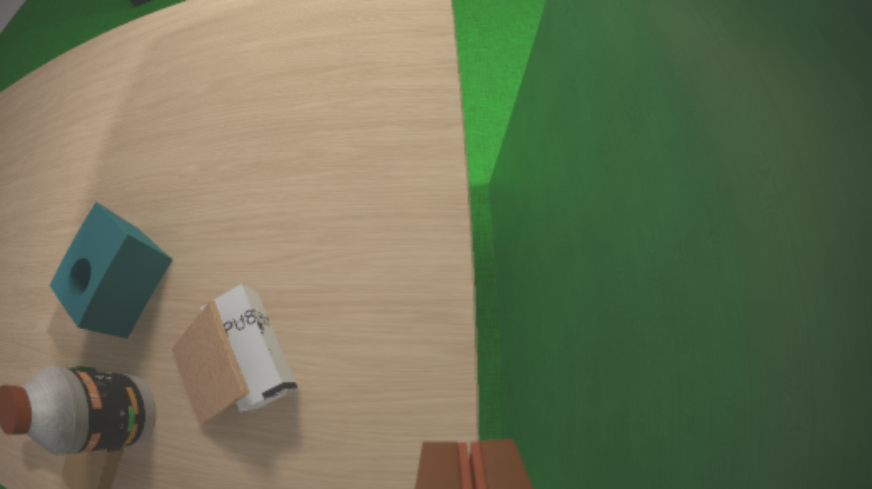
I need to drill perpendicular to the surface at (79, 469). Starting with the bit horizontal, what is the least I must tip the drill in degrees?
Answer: 90
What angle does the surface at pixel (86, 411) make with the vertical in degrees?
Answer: 0
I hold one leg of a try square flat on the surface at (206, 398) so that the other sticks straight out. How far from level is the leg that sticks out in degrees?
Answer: 59
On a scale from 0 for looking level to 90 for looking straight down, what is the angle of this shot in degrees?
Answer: 70
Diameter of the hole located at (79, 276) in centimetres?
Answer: 3
